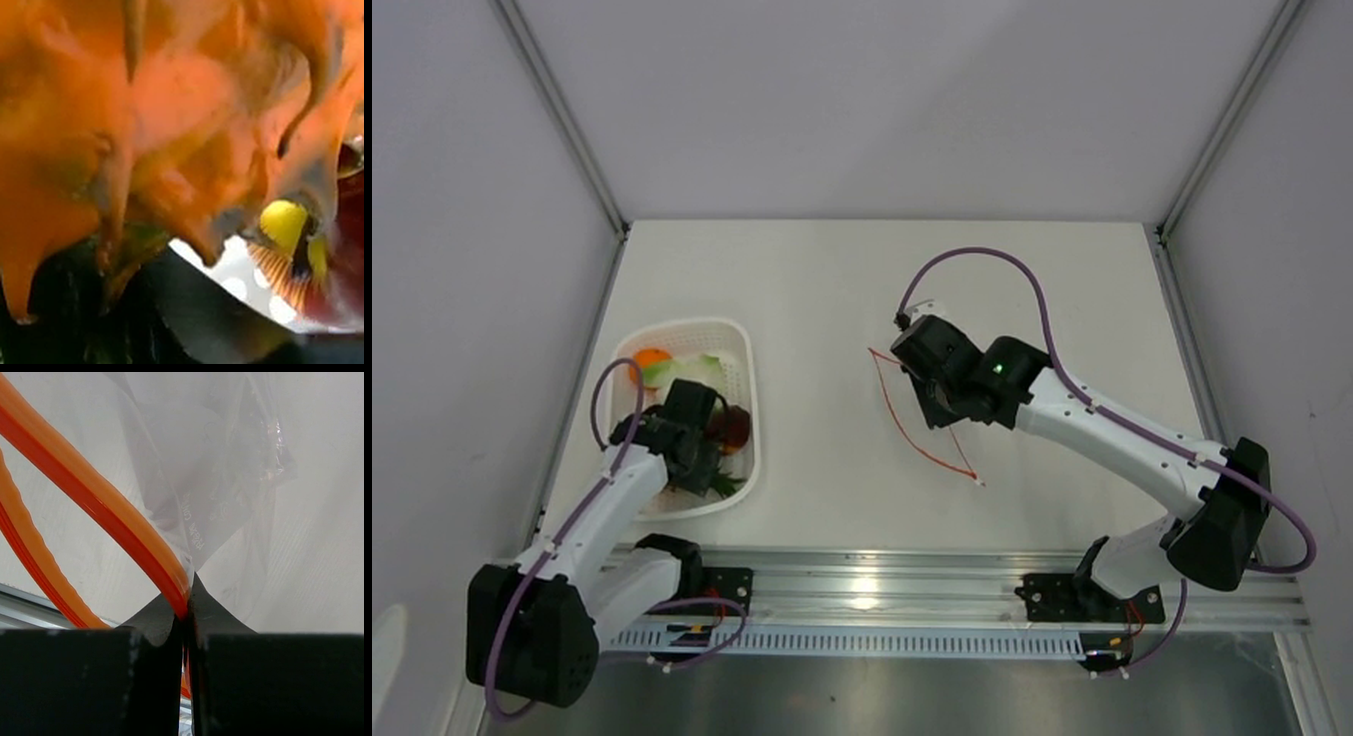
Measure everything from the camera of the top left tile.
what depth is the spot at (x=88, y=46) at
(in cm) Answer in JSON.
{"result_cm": 6.1}
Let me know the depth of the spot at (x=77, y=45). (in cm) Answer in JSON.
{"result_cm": 6.0}
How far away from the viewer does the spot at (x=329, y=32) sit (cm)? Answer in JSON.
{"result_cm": 6.9}
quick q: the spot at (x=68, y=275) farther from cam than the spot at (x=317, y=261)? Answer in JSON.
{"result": false}
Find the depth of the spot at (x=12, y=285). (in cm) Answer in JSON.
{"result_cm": 7.5}
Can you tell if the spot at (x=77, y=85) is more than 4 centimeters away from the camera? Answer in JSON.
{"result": true}
